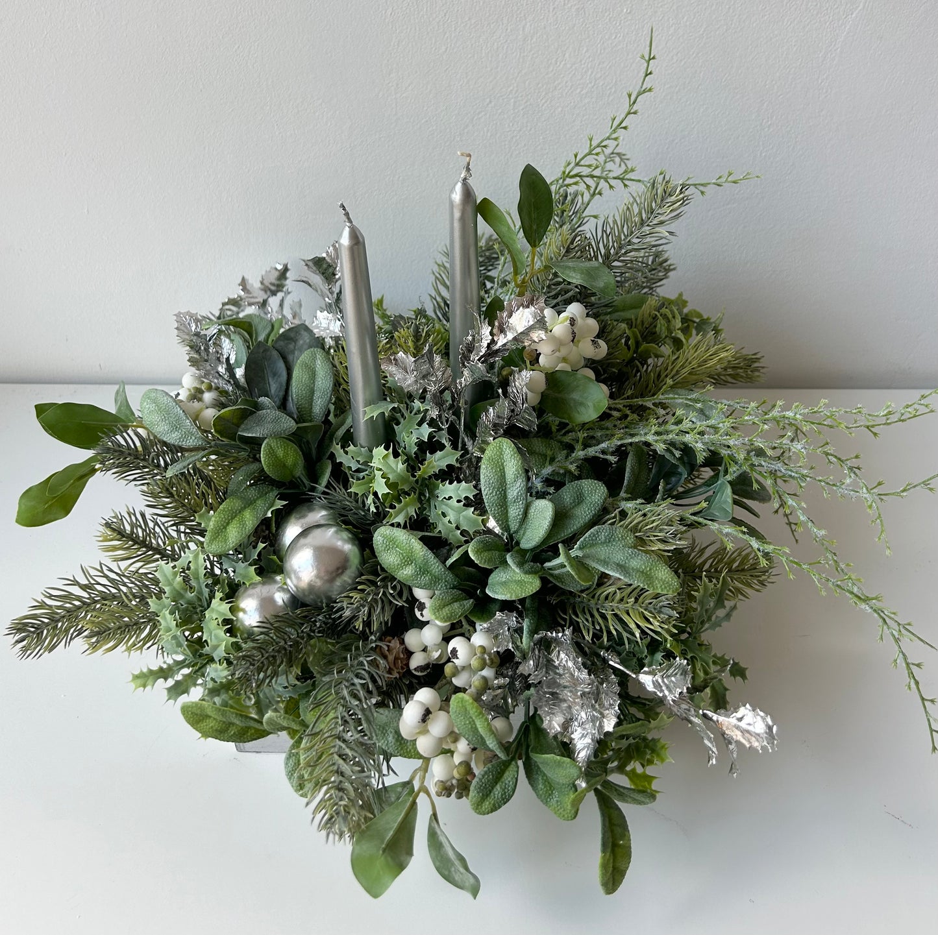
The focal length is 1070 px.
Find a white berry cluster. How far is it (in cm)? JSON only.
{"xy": [446, 741], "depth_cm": 72.1}
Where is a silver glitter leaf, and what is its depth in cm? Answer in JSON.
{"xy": [571, 694], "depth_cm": 70.9}
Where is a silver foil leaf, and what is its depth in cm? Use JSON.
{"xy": [726, 722], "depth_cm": 69.8}
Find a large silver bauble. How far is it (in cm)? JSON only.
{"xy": [322, 564], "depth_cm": 73.1}
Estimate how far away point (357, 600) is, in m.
0.740
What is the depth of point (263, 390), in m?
0.843
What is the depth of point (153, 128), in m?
0.968
